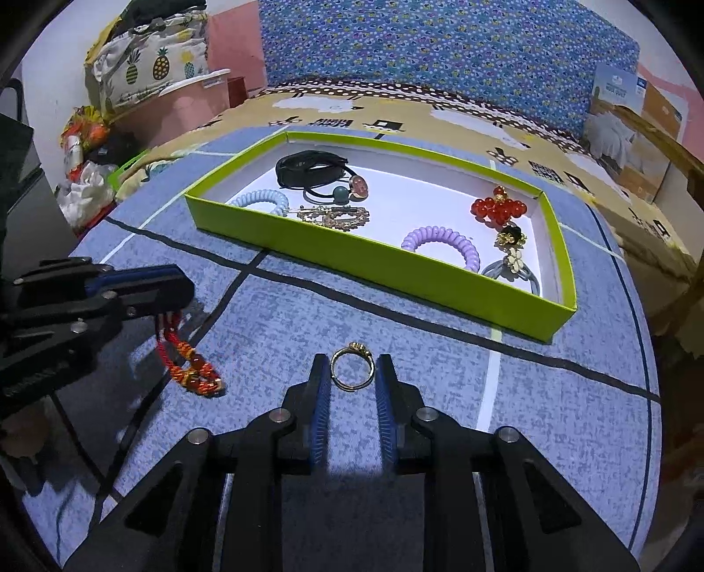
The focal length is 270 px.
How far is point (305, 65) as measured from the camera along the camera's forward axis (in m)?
0.991

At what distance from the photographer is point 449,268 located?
0.126 m

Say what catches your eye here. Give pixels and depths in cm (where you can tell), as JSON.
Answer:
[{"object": "gold ring", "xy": [353, 368]}, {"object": "purple coil tie", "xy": [442, 244]}, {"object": "flower charm", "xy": [515, 260], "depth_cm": 15.7}, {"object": "green tray", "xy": [352, 260], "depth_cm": 15.0}, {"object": "blue mat", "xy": [550, 418], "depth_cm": 10.2}]

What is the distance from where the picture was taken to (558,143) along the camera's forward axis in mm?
746

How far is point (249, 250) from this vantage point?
17.8cm

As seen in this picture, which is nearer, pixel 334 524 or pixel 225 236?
pixel 334 524

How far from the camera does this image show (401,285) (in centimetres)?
14.9

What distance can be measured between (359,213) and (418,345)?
110 mm

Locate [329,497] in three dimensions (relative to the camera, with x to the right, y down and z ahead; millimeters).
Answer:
(-8, 82, 88)

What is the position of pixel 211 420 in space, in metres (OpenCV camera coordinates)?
(-0.065, 0.059, 0.106)

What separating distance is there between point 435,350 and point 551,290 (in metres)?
0.098

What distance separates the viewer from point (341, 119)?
1.965 feet

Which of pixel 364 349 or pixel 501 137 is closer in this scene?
pixel 364 349

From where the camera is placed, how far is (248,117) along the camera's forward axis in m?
0.660

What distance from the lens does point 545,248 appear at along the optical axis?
0.559 feet

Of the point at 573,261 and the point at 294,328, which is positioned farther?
the point at 573,261

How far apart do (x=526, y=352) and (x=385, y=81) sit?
1.361 m

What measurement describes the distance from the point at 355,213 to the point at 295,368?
0.123 m
